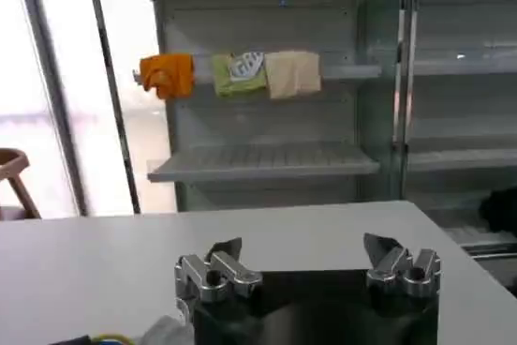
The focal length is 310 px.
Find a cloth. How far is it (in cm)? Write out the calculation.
Position in the image: (168, 68)
Edge pixels: (140, 78), (193, 75)
Apparent span = √((193 - 140)² + (78 - 75)²) = 53 px
Real span ≈ 19.1 cm
Depth = focal length · real span / apparent span = 310 · 19.1 / 53 = 111.7 cm
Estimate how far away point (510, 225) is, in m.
1.295
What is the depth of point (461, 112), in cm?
156.0
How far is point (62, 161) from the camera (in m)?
1.805
